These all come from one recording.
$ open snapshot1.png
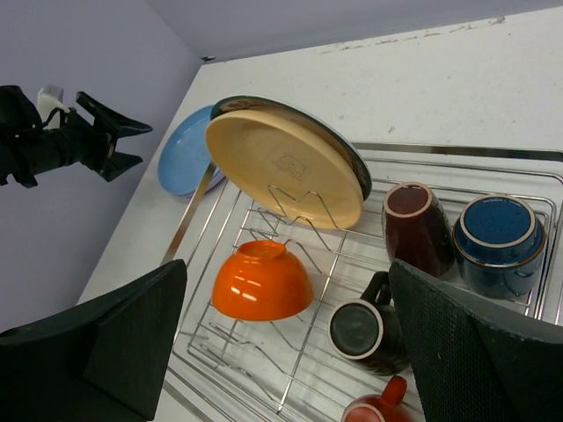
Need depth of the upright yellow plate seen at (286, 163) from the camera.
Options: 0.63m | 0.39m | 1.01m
0.39m
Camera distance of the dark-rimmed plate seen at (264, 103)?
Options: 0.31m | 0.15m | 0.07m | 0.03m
0.31m
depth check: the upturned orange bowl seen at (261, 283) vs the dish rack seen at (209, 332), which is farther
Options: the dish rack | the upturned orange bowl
the dish rack
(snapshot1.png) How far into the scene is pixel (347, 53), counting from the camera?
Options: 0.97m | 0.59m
0.59m
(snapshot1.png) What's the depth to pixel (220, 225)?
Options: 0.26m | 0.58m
0.58m
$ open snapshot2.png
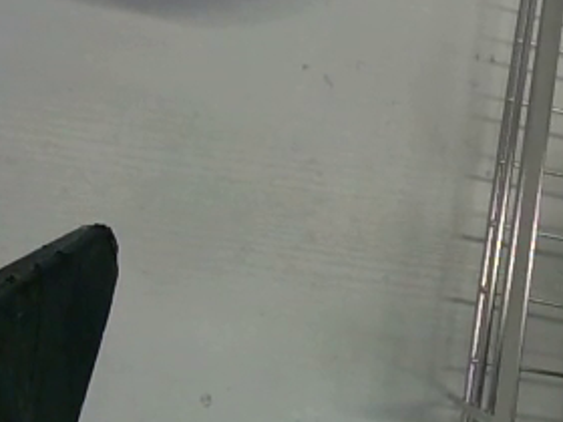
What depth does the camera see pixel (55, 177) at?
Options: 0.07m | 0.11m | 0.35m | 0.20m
0.35m
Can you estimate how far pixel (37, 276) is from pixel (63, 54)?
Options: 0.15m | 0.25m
0.25m
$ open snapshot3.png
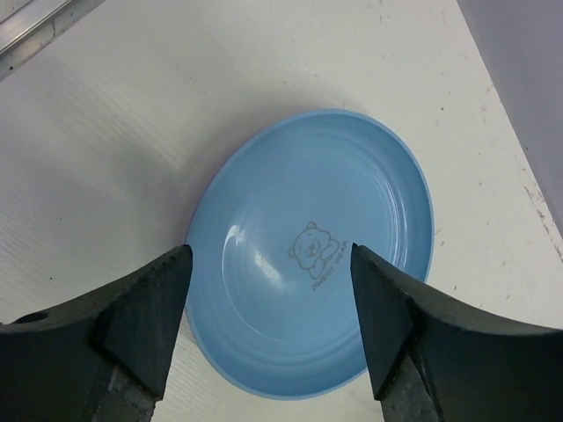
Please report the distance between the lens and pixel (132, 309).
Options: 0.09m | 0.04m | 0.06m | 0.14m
0.09m
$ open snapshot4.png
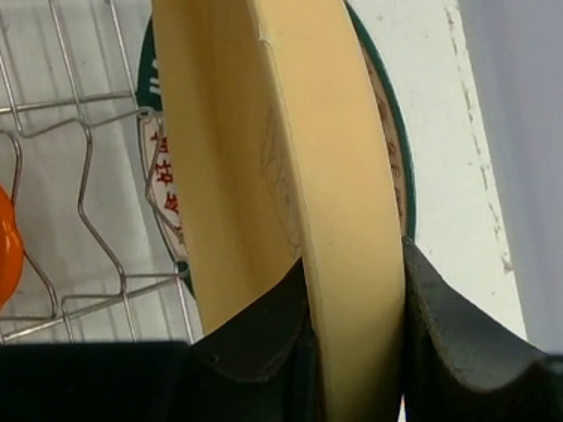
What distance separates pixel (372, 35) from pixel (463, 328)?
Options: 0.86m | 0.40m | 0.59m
0.40m
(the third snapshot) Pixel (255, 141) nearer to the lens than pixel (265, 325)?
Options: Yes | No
Yes
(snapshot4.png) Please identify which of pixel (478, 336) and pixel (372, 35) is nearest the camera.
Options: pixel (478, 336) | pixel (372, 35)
pixel (478, 336)
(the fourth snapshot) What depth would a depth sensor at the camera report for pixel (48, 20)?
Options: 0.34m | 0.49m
0.34m
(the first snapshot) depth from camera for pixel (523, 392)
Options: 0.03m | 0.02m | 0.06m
0.06m
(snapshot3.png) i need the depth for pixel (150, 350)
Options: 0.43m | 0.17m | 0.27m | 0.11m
0.11m
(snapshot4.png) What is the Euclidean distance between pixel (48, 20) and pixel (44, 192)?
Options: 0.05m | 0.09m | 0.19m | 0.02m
0.09m
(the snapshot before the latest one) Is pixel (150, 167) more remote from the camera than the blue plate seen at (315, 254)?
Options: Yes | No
No
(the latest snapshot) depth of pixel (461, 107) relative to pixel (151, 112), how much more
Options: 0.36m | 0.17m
0.17m
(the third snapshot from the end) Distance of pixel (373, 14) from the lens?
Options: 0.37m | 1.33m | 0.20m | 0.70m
0.37m
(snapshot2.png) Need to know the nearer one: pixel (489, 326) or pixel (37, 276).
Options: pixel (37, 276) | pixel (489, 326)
pixel (37, 276)
